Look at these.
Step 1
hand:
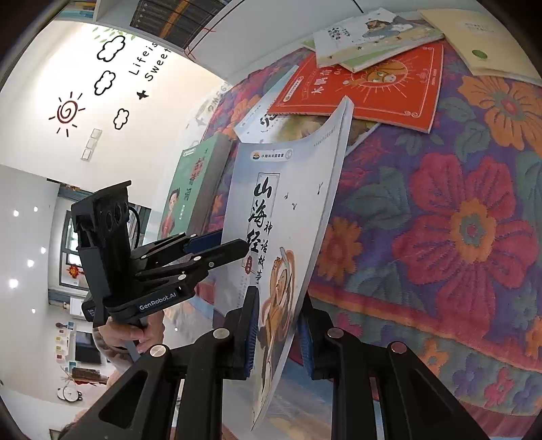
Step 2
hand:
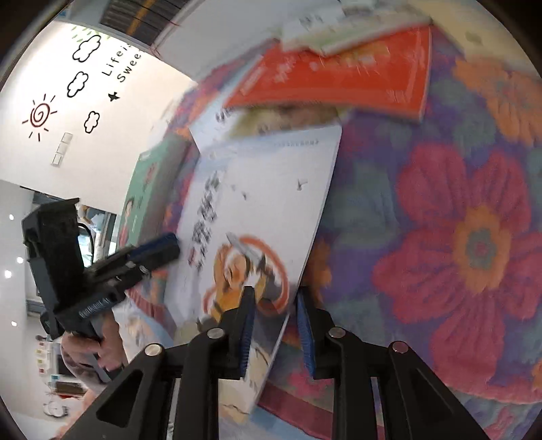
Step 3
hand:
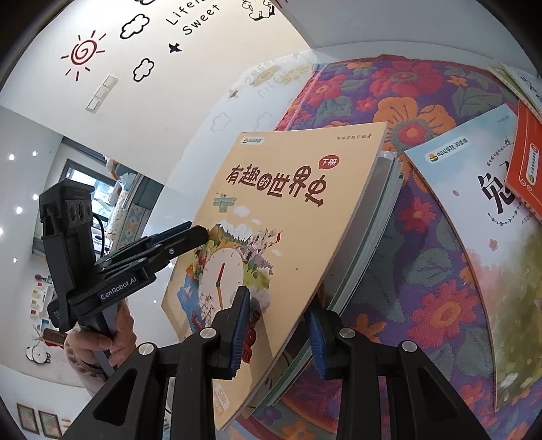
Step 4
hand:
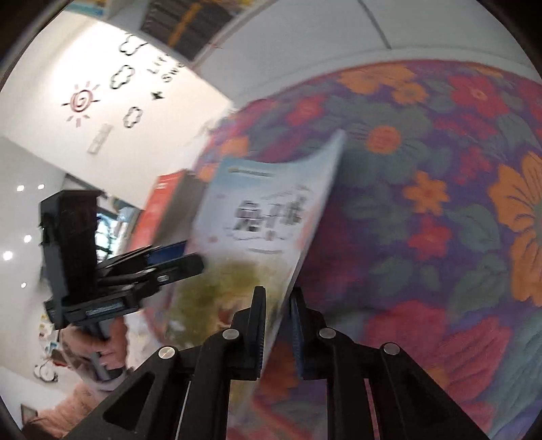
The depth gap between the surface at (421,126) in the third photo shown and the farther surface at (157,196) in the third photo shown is 122.7 cm.
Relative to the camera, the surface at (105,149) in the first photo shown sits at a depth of 104.3 cm.
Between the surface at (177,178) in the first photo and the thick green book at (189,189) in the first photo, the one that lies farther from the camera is the surface at (177,178) in the first photo.
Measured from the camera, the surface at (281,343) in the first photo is 11.3 cm away.
